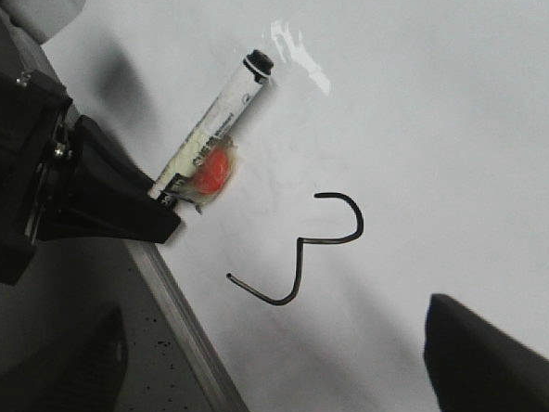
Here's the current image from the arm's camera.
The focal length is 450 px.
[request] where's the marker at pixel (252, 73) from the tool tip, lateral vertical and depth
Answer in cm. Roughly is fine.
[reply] 1cm left, then 5cm up, then 15cm forward.
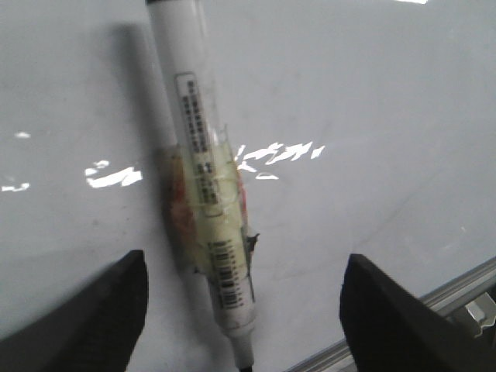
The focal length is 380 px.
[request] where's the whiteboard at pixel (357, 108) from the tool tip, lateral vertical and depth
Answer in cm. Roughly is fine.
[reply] 6cm right, then 3cm up, then 9cm forward.
